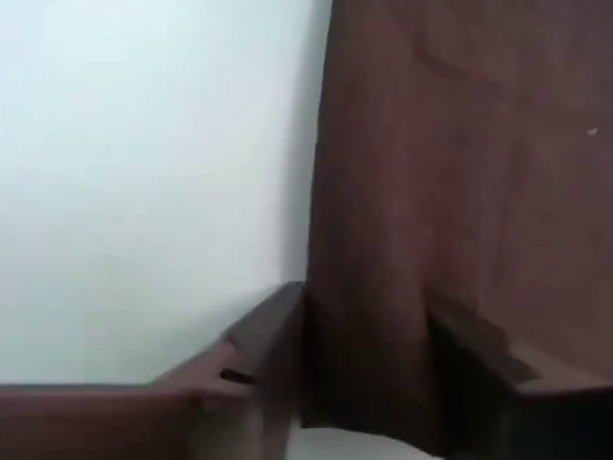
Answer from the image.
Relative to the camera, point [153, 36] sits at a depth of 99 mm.
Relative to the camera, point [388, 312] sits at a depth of 97 mm.
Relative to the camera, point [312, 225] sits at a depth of 107 mm.
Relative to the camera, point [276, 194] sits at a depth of 105 mm.
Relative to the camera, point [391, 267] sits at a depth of 101 mm.
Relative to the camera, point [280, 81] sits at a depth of 108 mm.
